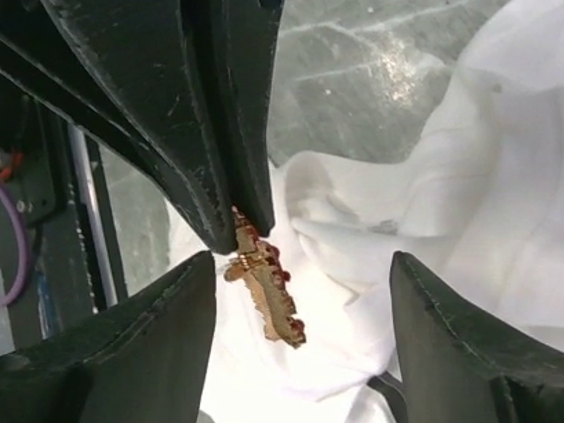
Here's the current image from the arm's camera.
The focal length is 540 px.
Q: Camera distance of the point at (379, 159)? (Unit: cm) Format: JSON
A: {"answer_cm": 28}
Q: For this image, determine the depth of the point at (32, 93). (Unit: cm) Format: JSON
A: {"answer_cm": 13}
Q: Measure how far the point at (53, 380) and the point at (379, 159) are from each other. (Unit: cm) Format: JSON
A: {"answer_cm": 24}
